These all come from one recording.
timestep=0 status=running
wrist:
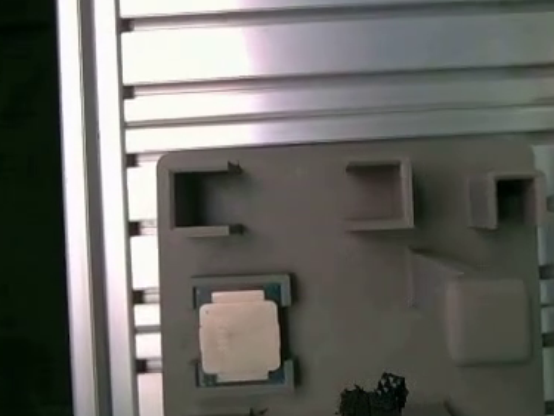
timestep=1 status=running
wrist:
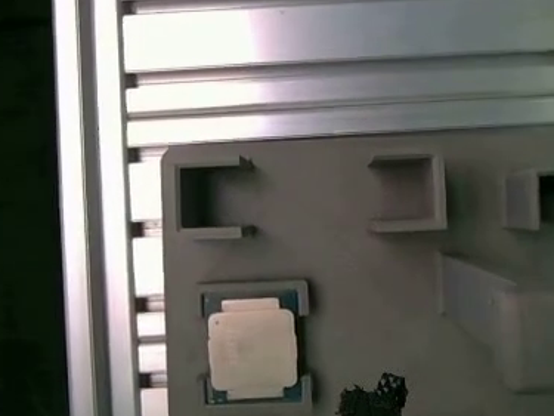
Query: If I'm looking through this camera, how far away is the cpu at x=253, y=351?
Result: 29.3cm
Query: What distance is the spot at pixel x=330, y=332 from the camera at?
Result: 30.6cm
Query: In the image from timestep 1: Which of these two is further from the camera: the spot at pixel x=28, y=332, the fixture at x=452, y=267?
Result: the spot at pixel x=28, y=332
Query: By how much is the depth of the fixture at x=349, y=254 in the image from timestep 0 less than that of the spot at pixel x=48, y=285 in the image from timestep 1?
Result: 85.4cm
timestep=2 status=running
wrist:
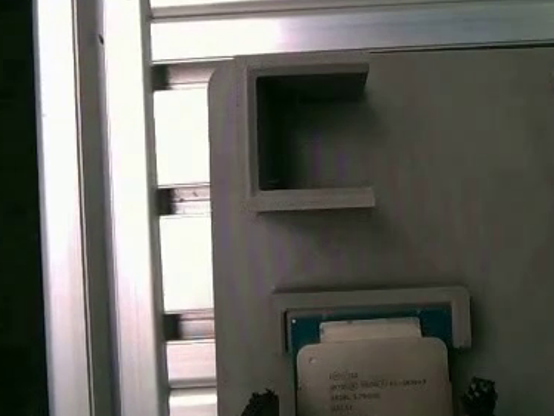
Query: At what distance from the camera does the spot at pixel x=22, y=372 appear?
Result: 106.4cm
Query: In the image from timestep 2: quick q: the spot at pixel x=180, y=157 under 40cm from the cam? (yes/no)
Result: yes
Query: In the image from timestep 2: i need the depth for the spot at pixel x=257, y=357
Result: 18.2cm
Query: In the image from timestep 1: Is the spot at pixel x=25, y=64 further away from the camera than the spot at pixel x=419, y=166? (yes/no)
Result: yes
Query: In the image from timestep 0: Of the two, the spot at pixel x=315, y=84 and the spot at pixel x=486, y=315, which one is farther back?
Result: the spot at pixel x=315, y=84
